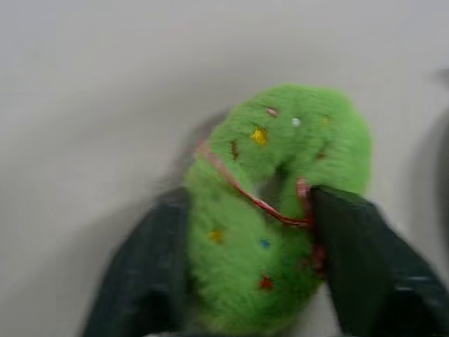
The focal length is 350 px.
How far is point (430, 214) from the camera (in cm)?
11.5
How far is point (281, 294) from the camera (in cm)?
9.0
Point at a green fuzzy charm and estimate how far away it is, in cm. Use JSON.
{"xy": [296, 132], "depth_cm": 10.9}
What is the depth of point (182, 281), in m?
0.079
